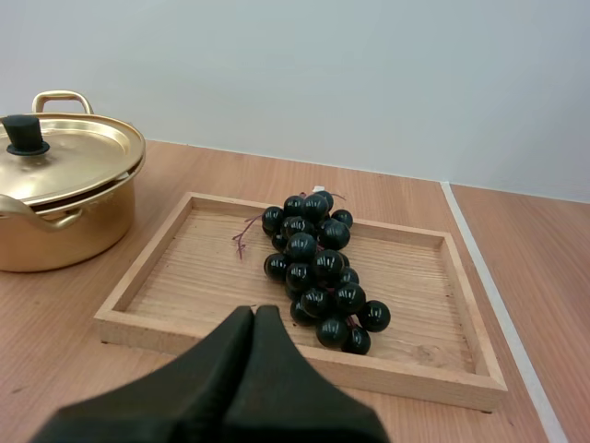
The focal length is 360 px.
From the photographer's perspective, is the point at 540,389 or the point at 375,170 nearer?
the point at 540,389

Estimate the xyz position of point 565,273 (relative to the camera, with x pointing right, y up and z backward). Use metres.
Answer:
(0.260, -0.047, -0.345)

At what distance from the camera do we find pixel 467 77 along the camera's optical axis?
0.397m

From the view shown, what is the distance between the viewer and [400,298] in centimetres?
28.8

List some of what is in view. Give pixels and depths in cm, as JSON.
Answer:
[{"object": "wooden tray", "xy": [176, 278], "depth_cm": 28.0}, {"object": "gold pot", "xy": [55, 197], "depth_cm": 23.6}]

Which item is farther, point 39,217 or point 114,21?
point 114,21

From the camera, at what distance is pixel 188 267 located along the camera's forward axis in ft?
0.955

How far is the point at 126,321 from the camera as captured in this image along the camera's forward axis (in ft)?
0.743

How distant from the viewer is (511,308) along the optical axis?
0.987 feet

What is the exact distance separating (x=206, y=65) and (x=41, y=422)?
37.8 cm

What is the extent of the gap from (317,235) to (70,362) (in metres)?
0.184

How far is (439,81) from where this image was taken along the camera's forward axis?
403 millimetres

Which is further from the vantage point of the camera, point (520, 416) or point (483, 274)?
point (483, 274)

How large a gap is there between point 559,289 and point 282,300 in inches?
10.13

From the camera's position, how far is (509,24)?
362 millimetres

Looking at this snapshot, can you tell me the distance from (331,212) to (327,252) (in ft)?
0.509

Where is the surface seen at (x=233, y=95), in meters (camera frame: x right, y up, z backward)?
(-0.081, 0.161, -0.443)

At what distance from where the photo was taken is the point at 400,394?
0.228 m
